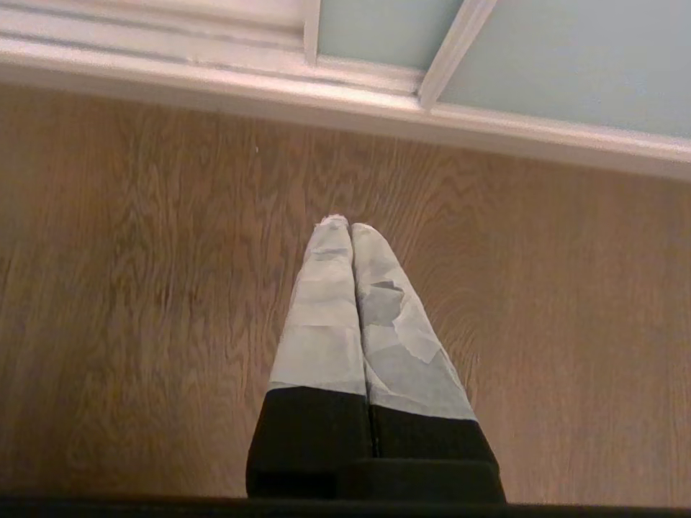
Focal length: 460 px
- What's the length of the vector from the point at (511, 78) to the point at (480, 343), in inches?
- 13.2 in.
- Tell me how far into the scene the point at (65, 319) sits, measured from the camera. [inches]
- 22.9 in.
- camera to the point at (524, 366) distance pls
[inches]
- 25.6 in.
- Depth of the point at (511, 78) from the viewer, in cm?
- 52.9 cm.
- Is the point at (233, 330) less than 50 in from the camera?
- Yes.
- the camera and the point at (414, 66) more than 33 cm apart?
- Yes.
